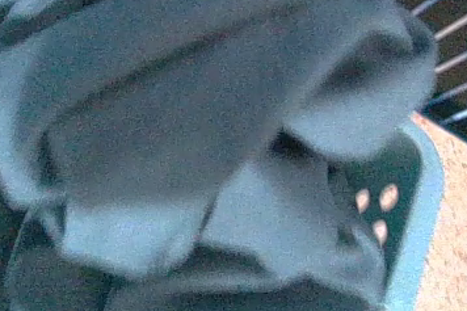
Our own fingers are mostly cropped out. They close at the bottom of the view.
Need the left-right offset of the t-shirt at pixel (171,55) wrt the fingertips. In cm, please.
Answer: For the t-shirt at pixel (171,55): 0.9 cm left.
What distance along the pointing axis separates the jaws from the t-shirt at pixel (171,55)? In cm, please.
Answer: About 2.4 cm along the axis.
From the end effector's own viewpoint, up or down to point at the t-shirt at pixel (171,55)?
Answer: It has to go up to point at the t-shirt at pixel (171,55).
